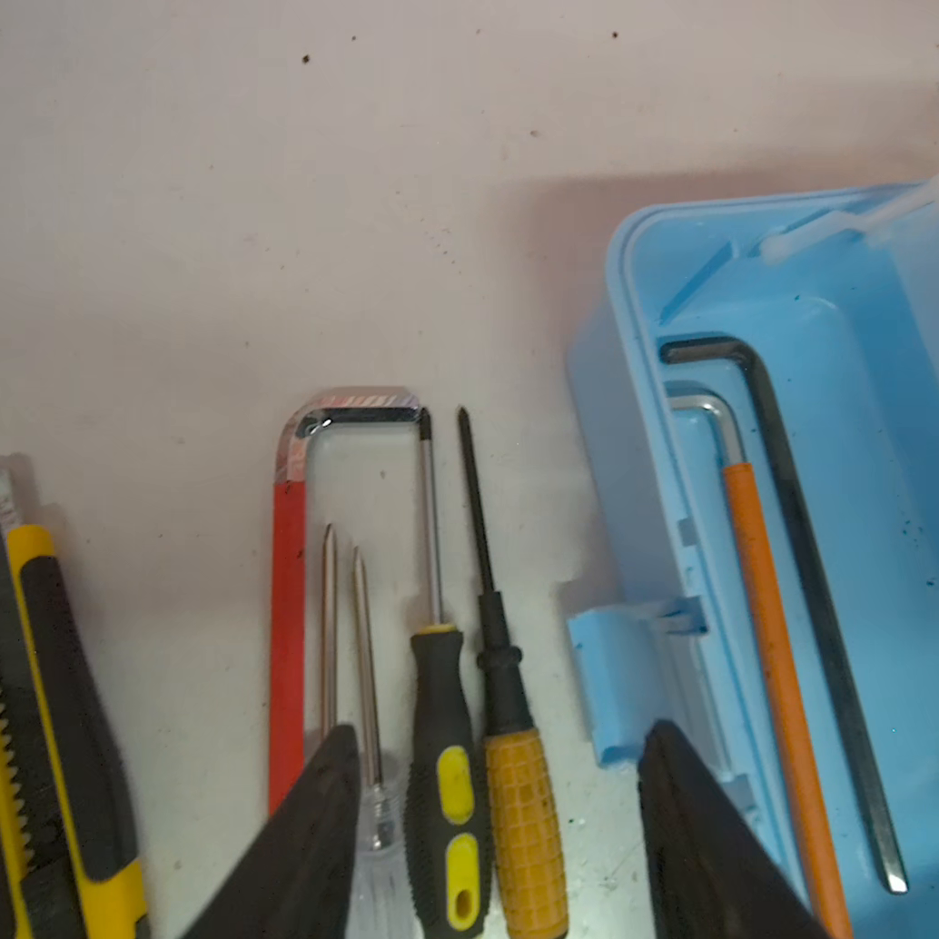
### If this image were rotated 180 degrees, on which side of the red-sleeved hex key at (285, 618) would the black hex key at (818, 581) be, right or left?
Left.

### If a wiper moved leftward across the whole photo, which would it pass later, the red-sleeved hex key at (285, 618) or the orange-sleeved hex key at (775, 638)?
The red-sleeved hex key.

### Scanning sideways across the image, starting from which edge, right or left, would the black hex key at (818, 581) turn up sooner?
Right.

### Which side of the image has the orange-sleeved hex key at (775, 638) in it, right or left?
Right.

